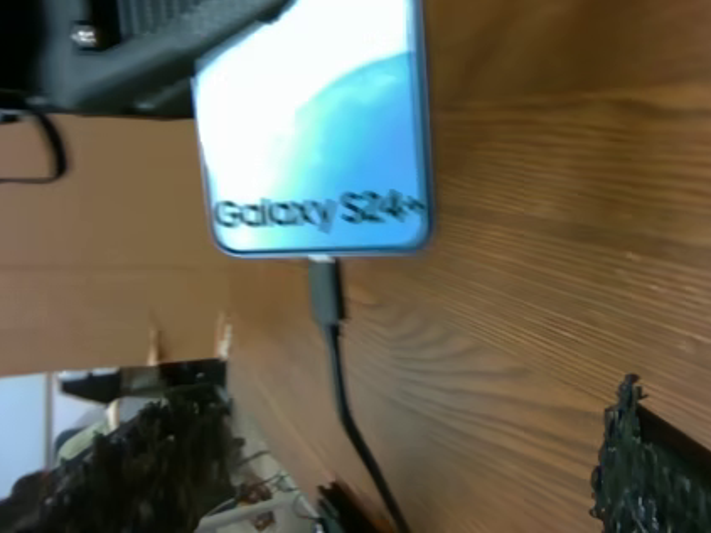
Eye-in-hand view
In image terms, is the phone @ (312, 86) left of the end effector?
yes
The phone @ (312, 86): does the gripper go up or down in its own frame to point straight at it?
up
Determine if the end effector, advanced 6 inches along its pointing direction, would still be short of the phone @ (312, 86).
no
